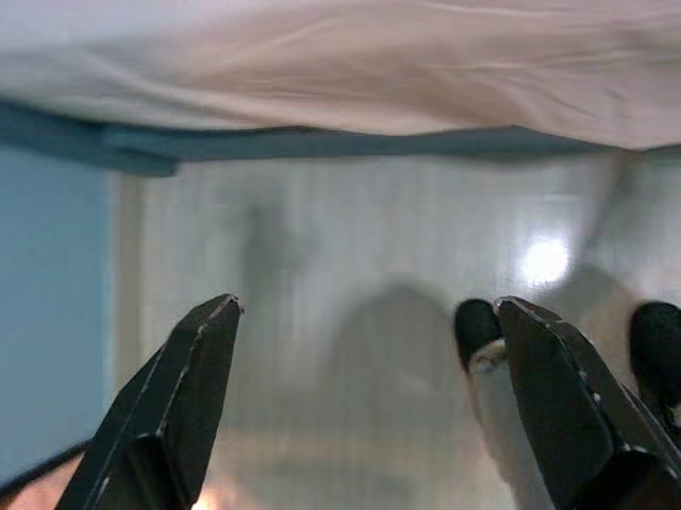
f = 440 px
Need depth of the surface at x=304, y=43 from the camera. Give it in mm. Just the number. 293
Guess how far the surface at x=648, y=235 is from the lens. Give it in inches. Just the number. 23.0
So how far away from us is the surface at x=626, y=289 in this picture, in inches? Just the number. 23.4
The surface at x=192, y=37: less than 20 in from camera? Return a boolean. true
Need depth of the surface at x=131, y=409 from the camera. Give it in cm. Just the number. 7.0
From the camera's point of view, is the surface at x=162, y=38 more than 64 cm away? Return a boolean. false
